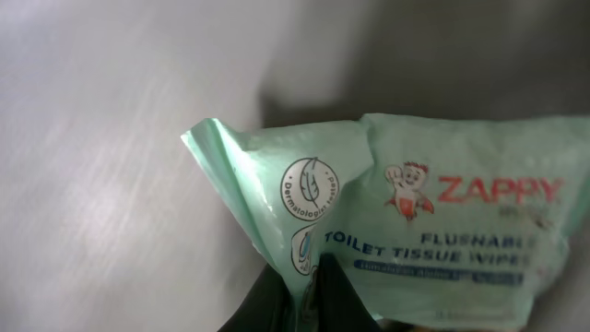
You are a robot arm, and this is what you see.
Query: Please tell me the depth of pixel (x=466, y=202) as seen from the camera. Measure in cm. Leave out the unit.
Result: 10.4
Query: How far away does pixel (x=216, y=248) sit from the point where this was shot? Measure in cm. Leave out the unit.
Result: 10.4
Query: Would you say pixel (x=224, y=139) or pixel (x=472, y=175) is farther from the camera?
Result: pixel (x=472, y=175)
Query: Between pixel (x=571, y=108) and pixel (x=298, y=210), which is at greater depth?
Result: pixel (x=571, y=108)
Query: What's the depth of pixel (x=473, y=183) in this frame? Measure in cm. Leave out the unit.
Result: 10.4
